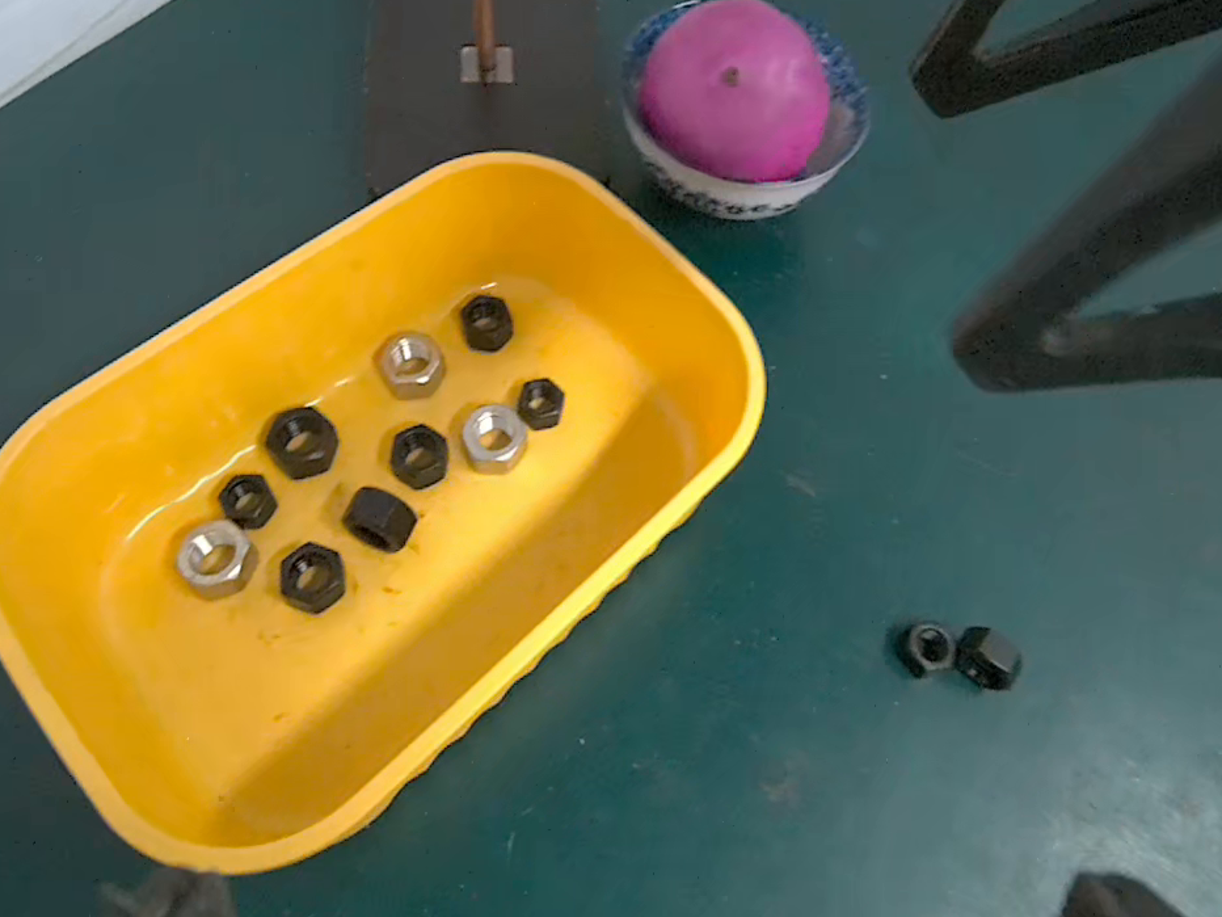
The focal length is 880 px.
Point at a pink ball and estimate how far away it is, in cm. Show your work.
Location: (733, 97)
Edges: (652, 46), (824, 132)
Apparent size = √((824 − 652)² + (132 − 46)²) = 192 px
Real size ≈ 8.1 cm
Distance from the camera = focal length × real size / apparent size = 880 × 8.1 / 192 = 37.1 cm
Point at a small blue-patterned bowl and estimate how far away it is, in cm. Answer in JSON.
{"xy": [742, 201], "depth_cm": 38.1}
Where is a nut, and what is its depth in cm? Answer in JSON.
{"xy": [314, 567], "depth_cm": 32.6}
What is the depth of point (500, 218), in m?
0.370
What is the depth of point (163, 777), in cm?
28.4
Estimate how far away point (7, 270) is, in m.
0.379
